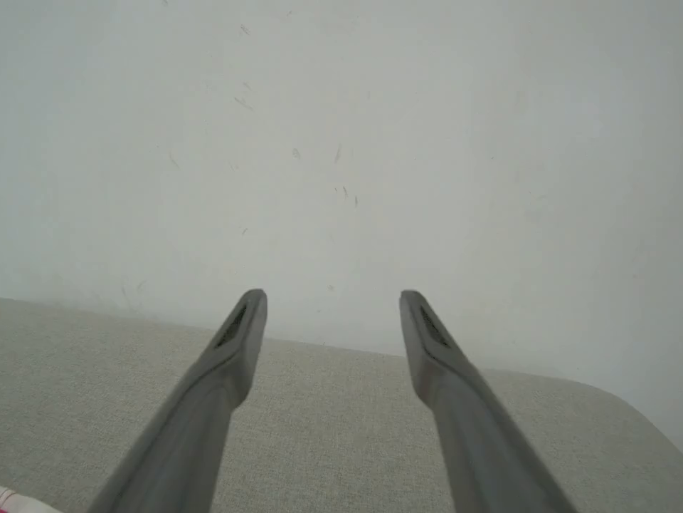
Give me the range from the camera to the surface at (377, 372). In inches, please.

16.6 inches.

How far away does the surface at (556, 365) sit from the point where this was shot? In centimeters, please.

56.3 centimeters.

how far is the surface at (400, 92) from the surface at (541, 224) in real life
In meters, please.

0.270 meters.

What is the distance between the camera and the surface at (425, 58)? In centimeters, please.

45.8 centimeters.

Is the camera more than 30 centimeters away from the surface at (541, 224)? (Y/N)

Y.

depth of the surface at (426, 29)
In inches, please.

17.7 inches.

